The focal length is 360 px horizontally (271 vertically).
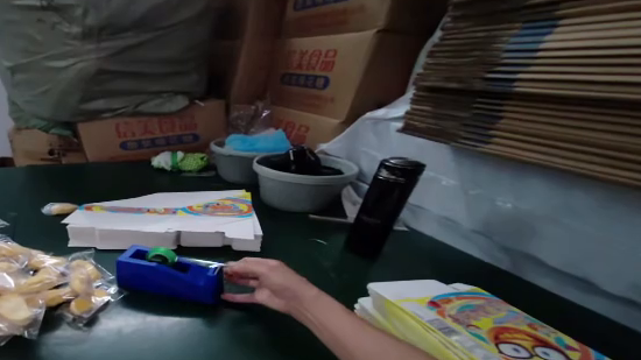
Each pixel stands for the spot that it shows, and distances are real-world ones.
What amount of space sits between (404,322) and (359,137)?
633mm

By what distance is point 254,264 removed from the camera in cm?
43.8

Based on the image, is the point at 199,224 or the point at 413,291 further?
the point at 199,224

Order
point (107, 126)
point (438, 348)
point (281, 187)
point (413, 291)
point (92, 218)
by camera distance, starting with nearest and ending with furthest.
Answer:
point (438, 348), point (413, 291), point (92, 218), point (281, 187), point (107, 126)

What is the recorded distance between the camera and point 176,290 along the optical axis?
1.433ft

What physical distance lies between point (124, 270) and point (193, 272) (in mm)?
98

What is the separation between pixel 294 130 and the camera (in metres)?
1.12

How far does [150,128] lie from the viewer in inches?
43.28

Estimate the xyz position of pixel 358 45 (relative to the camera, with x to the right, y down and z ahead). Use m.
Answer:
(0.061, -0.377, 0.964)

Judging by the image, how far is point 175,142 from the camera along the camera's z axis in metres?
1.14

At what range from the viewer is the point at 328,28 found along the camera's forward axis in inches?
40.25

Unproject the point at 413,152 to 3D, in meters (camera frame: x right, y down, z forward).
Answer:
(0.168, -0.064, 0.871)

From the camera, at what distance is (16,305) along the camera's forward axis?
11.89 inches

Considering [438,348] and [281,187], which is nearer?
[438,348]

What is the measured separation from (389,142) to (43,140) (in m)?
1.23

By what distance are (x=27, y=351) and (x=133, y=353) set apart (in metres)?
0.12

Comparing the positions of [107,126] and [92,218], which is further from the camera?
[107,126]

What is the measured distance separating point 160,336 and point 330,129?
797 millimetres

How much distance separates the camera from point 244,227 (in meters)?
0.64

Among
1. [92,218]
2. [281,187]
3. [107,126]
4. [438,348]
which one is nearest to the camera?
[438,348]

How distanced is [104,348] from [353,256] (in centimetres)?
47.5

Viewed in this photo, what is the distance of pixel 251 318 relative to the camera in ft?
1.45

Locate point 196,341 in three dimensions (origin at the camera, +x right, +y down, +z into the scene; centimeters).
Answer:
(-13.3, 24.9, 38.0)
